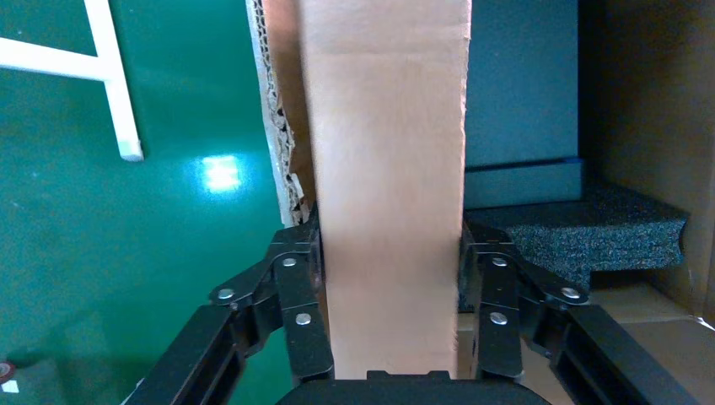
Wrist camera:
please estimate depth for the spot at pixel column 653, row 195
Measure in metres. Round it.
0.35 m.
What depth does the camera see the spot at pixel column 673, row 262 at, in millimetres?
308 mm.
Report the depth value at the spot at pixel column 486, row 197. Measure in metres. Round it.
0.39 m.
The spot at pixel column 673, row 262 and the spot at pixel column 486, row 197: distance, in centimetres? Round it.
17 cm.
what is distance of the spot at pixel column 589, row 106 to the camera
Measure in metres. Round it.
0.44 m.
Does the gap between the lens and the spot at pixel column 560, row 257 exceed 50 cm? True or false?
False.
